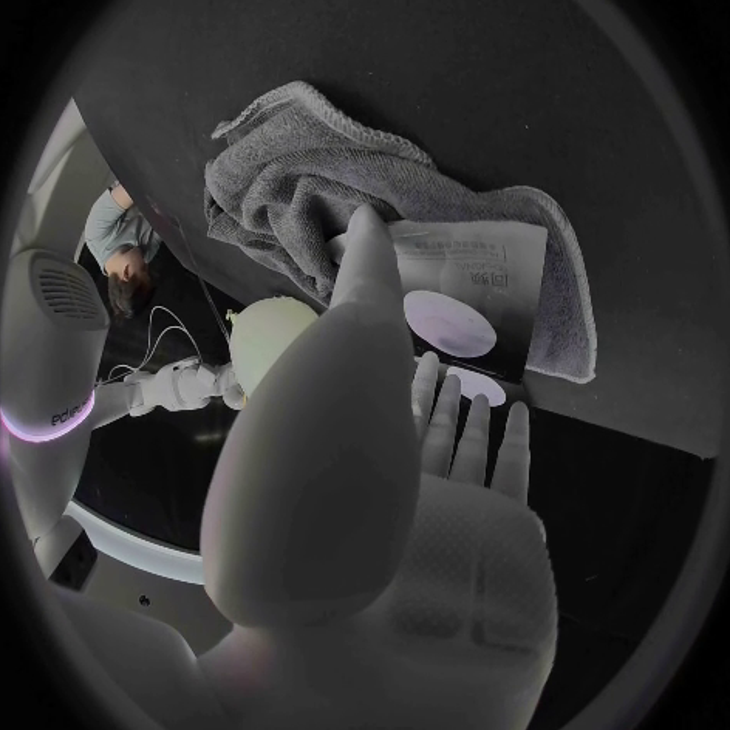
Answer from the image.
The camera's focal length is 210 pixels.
(1) Please tell me the depth of the point at [426, 138] as seen from the camera. No need to be exact.
Solution: 0.06 m.
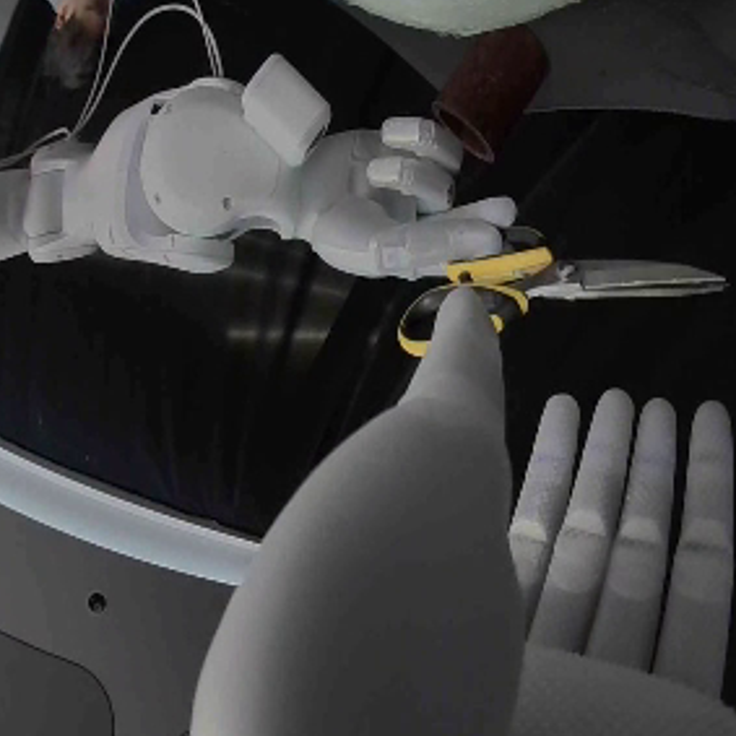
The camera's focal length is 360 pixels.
(2) Please tell me the depth of the point at [193, 550] as seen from the camera. No need to be exact.
Solution: 1.36 m.
